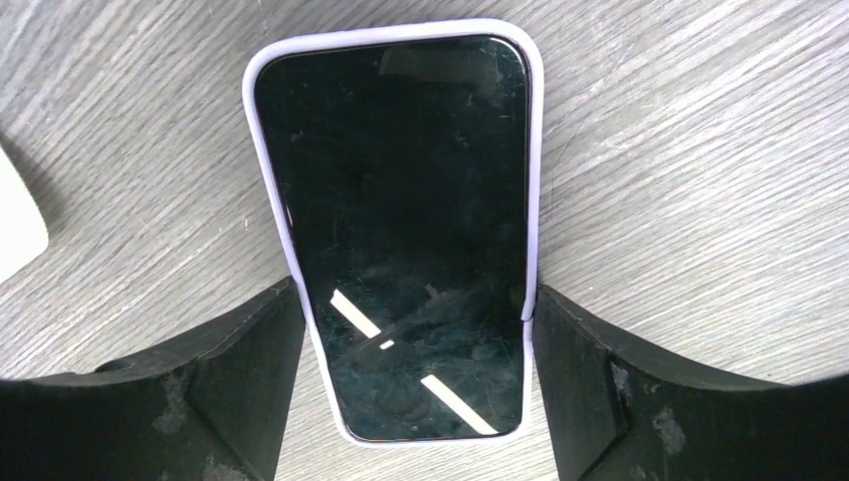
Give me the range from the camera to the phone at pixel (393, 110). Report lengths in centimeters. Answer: 11.4 cm
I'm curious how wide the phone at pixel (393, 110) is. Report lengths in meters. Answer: 0.078 m
